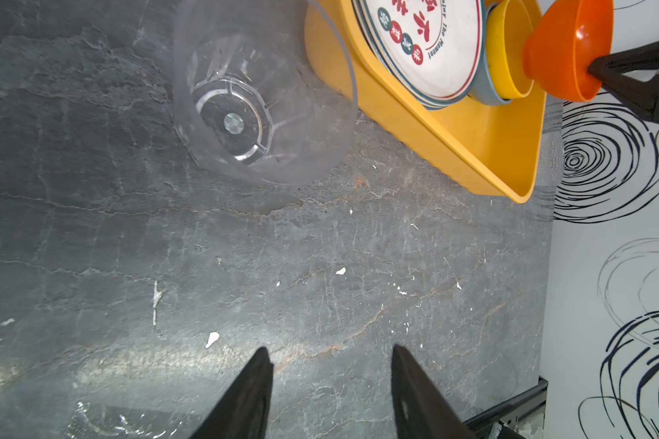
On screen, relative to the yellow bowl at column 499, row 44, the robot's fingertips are lower.
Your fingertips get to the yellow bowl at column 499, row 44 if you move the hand 192 mm to the right, 108 mm up and 278 mm forward.
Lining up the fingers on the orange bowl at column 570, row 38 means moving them 240 mm to the right and 111 mm up.
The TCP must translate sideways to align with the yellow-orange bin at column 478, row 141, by 224 mm to the right.
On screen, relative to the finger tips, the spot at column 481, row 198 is higher.
